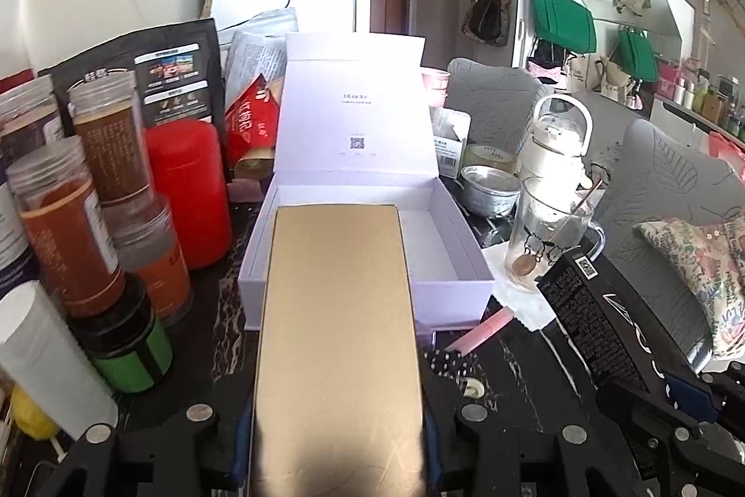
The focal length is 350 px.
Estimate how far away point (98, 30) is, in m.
0.38
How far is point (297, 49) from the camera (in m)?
0.50
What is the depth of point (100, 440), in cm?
6.0
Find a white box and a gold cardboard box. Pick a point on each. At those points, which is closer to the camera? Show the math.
White box: pixel (355, 130), depth: about 47.1 cm
Gold cardboard box: pixel (339, 397), depth: about 8.5 cm
Depths: 8.5 < 47.1
Closer to the camera: gold cardboard box
